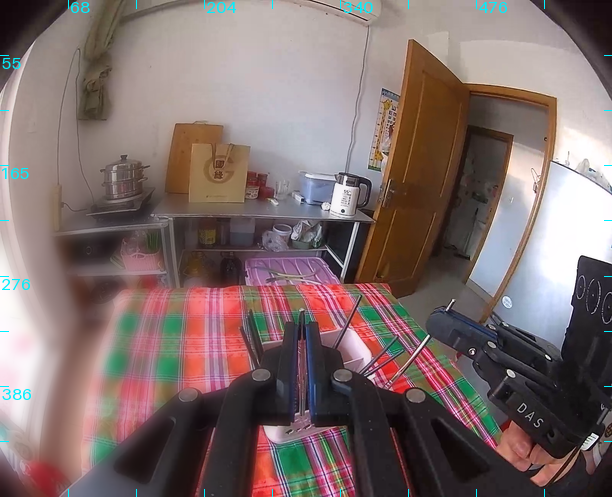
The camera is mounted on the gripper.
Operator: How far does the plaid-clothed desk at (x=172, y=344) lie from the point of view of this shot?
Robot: roughly 0.4 m
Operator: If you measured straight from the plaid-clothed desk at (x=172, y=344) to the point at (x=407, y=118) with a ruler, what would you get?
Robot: roughly 1.5 m
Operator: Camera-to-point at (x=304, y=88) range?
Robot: roughly 1.2 m
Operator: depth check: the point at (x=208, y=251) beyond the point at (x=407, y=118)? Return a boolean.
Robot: true
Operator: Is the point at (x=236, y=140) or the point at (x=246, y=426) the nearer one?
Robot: the point at (x=246, y=426)
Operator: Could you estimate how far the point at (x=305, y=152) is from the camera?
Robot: roughly 1.4 m
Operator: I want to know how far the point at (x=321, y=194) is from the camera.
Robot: roughly 1.4 m
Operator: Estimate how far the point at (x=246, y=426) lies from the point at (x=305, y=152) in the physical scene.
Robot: roughly 1.6 m
